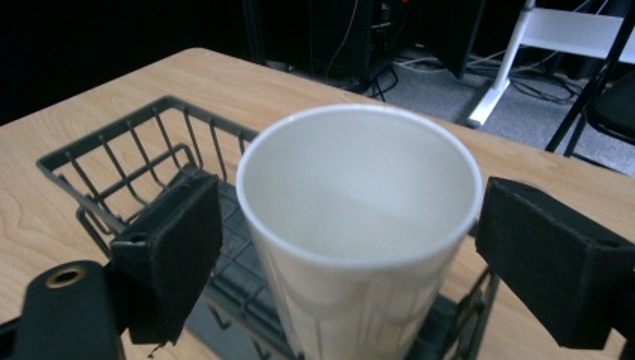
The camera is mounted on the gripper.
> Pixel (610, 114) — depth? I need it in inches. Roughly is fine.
about 28 in
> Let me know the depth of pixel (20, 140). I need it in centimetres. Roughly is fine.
about 38 cm
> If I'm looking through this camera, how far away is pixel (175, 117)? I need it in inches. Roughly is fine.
about 16 in
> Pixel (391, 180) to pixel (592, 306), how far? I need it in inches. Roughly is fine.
about 3 in
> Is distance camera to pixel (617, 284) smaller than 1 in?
no
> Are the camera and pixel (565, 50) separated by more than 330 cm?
no
